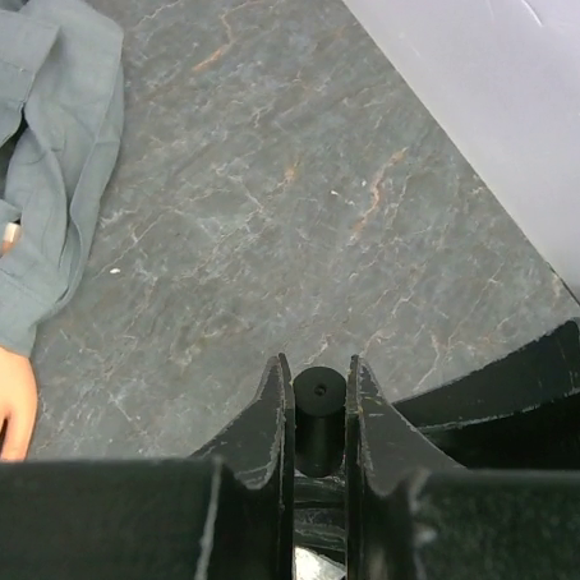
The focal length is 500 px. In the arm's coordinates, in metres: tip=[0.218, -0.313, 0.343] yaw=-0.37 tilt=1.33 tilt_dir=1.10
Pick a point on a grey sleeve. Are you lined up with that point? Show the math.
Grey sleeve: pixel (1, 294)
Going straight down, the gripper lands at: (183, 480)
Gap right in the image ~ -0.158 m
Gap up in the image ~ 0.125 m
Image right, in the arm's axes = (cos(yaw), sin(yaw)) = (cos(-0.37), sin(-0.37)) = (0.932, -0.362)
Image up, in the arm's axes = (-sin(yaw), cos(yaw)) = (0.362, 0.932)
Move = gap right * image right + gap up * image up = -0.158 * (0.932, -0.362) + 0.125 * (0.362, 0.932) = (-0.102, 0.174) m
New position = tip + move = (0.218, -0.313) + (-0.102, 0.174) = (0.116, -0.139) m
Length of the move = sqrt((-0.102)**2 + 0.174**2) = 0.202 m
Lined up (within 0.02 m)? 0.202 >= 0.02, so no
